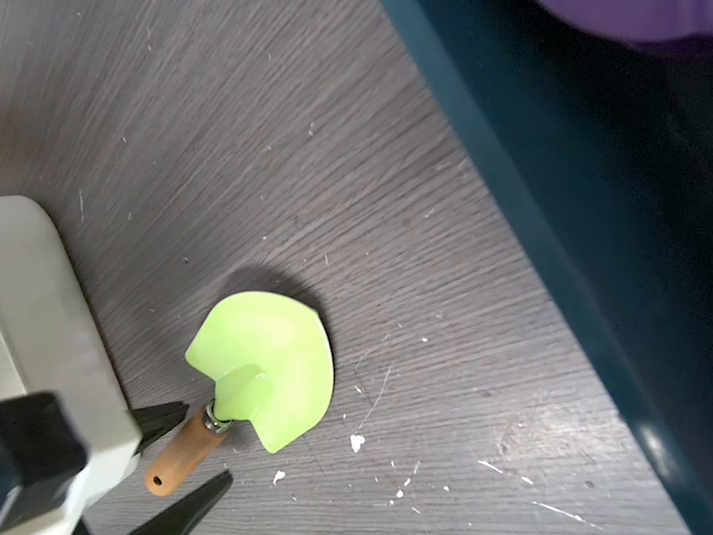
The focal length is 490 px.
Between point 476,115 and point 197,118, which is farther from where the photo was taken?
point 197,118

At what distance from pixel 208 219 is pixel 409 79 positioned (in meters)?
0.129

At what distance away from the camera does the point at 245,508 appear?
1.034ft

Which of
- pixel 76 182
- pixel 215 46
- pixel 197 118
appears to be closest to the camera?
pixel 215 46

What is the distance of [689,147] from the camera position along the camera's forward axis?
121 mm

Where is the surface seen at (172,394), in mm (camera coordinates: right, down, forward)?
(-130, 83, 333)

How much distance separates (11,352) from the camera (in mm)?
301

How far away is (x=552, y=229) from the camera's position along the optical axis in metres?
0.085

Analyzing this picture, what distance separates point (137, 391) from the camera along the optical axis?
365mm

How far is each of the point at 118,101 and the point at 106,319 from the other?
16.4 centimetres

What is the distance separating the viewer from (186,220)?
0.850ft

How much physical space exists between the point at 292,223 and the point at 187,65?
8.2cm

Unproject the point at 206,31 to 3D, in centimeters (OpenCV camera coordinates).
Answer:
(-6.3, -9.1, 21.0)

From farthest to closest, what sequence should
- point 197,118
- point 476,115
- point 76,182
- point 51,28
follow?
1. point 76,182
2. point 51,28
3. point 197,118
4. point 476,115

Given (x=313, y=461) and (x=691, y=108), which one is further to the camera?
(x=313, y=461)

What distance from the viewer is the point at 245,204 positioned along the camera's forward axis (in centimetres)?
22.7

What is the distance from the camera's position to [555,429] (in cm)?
16.4

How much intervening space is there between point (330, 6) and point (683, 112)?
0.109m

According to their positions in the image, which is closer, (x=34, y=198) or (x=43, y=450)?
(x=43, y=450)

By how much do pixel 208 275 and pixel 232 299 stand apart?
0.034 meters

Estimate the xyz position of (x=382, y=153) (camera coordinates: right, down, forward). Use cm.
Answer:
(0.8, -3.6, 17.6)

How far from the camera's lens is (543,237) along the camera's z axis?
0.085m
